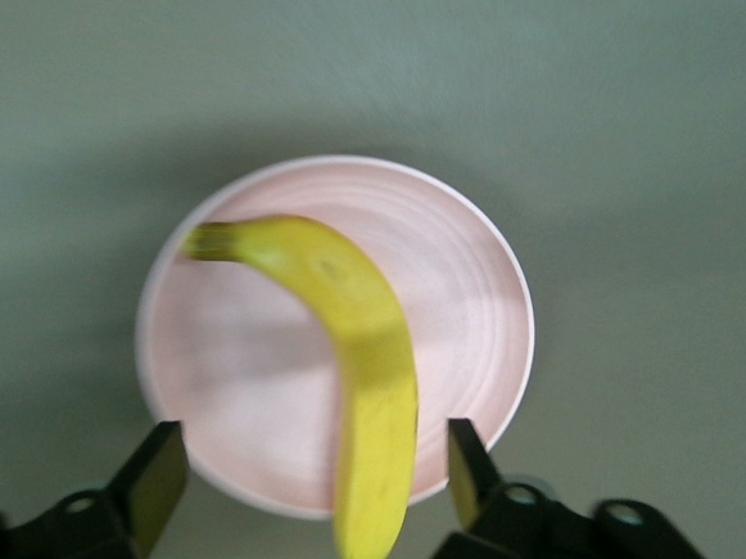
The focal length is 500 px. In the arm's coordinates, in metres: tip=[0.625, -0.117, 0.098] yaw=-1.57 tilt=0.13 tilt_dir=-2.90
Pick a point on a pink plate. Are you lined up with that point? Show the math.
Pink plate: pixel (235, 359)
Going straight down, the gripper lands at: (319, 315)
Error right in the image ~ -0.046 m
Error up in the image ~ -0.023 m
Image right, in the arm's axes = (cos(yaw), sin(yaw)) = (cos(-1.57), sin(-1.57)) = (0.001, -1.000)
Image up, in the arm's axes = (-sin(yaw), cos(yaw)) = (1.000, 0.001)
Move = error right * image right + error up * image up = -0.046 * (0.001, -1.000) + (-0.023) * (1.000, 0.001) = (-0.023, 0.046) m
Target = tip + move = (0.625, -0.117) + (-0.023, 0.046) = (0.602, -0.071) m
Length of the move = sqrt((-0.023)**2 + 0.046**2) = 0.051 m
Lined up (within 0.02 m)? 0.051 >= 0.02, so no
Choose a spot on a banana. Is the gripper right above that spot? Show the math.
Banana: pixel (310, 257)
Going straight down, the gripper lands at: (319, 315)
Error right in the image ~ -0.003 m
Error up in the image ~ 0.040 m
Image right, in the arm's axes = (cos(yaw), sin(yaw)) = (cos(-1.57), sin(-1.57)) = (0.001, -1.000)
Image up, in the arm's axes = (-sin(yaw), cos(yaw)) = (1.000, 0.001)
Move = error right * image right + error up * image up = -0.003 * (0.001, -1.000) + 0.040 * (1.000, 0.001) = (0.040, 0.003) m
Target = tip + move = (0.625, -0.117) + (0.040, 0.003) = (0.665, -0.114) m
Length of the move = sqrt(0.040**2 + 0.003**2) = 0.040 m
Lined up (within 0.02 m)? 0.040 >= 0.02, so no
